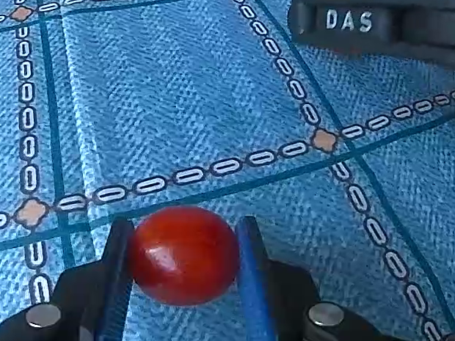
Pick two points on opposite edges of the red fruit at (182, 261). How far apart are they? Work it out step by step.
True span ≈ 2.6 cm
Edges: (182, 206), (182, 305)
Span in the image = 305 - 206 = 99 px
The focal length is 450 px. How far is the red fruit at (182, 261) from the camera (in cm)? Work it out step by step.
Depth = focal length · true span / span in the image = 450 · 2.6 / 99 = 11.8 cm
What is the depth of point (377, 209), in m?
0.170
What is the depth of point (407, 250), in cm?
15.6
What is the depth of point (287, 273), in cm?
9.5
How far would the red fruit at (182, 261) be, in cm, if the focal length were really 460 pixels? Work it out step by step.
Depth = focal length · true span / span in the image = 460 · 2.6 / 99 = 12.1 cm
